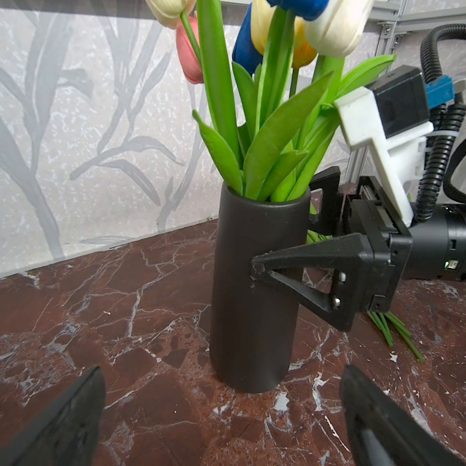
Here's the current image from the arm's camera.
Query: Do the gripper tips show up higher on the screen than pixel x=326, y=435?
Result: yes
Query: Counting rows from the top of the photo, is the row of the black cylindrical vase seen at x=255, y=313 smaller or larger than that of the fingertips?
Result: smaller
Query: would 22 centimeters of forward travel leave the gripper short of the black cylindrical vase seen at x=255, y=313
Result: no
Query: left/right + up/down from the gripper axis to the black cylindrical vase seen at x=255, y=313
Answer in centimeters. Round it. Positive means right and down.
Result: 3, 7
